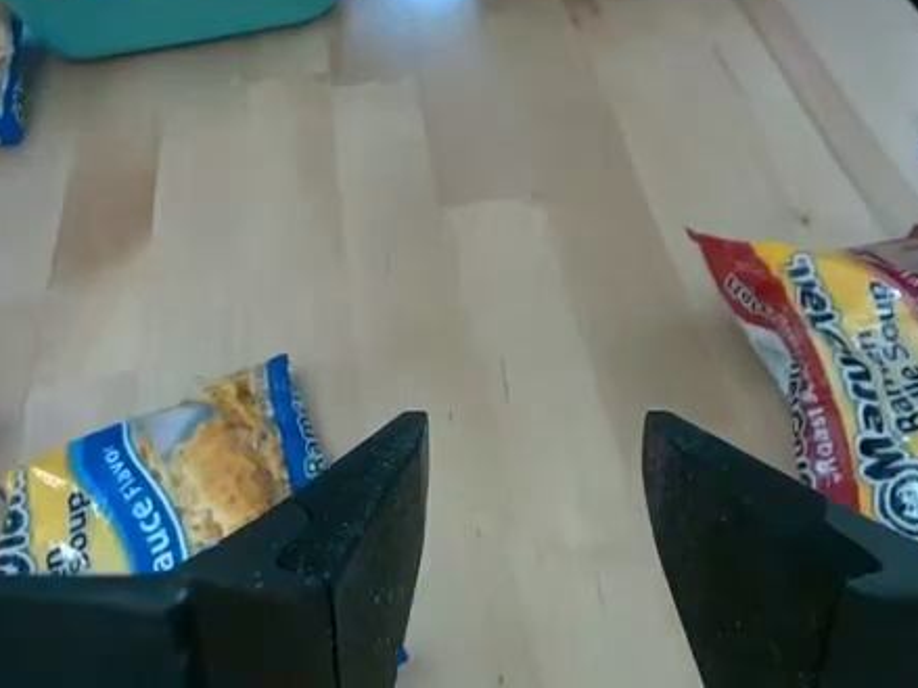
Q: what sideways move puts the gripper in line with the blue-and-yellow packet near (x=153, y=490) in cm?
A: left 11.6
Q: What lateral correction lines the TCP up with the maroon-and-yellow packet near (x=893, y=406) in cm?
A: right 12.2
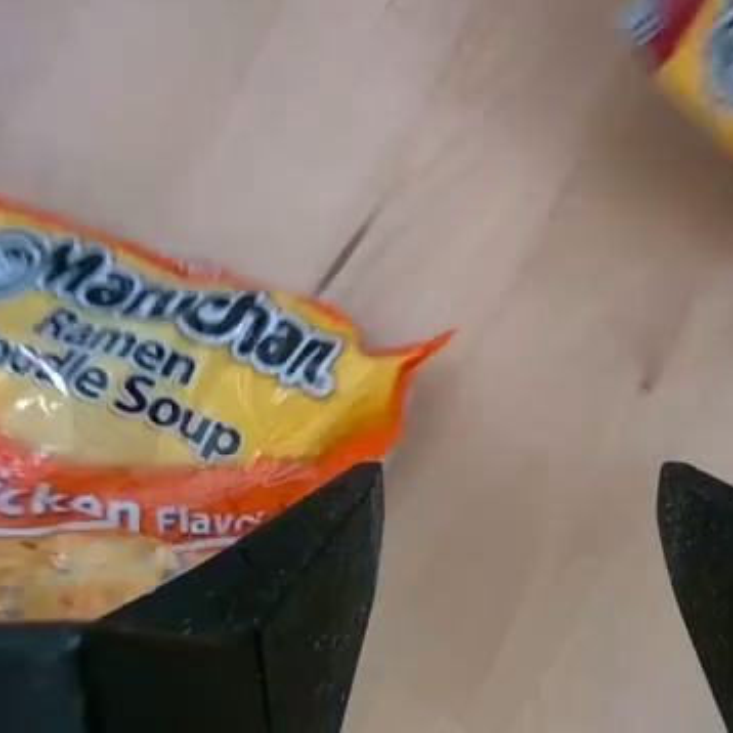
Q: what sideways move puts the gripper in line with the orange chicken packet near (x=103, y=447) in cm?
A: left 8.1
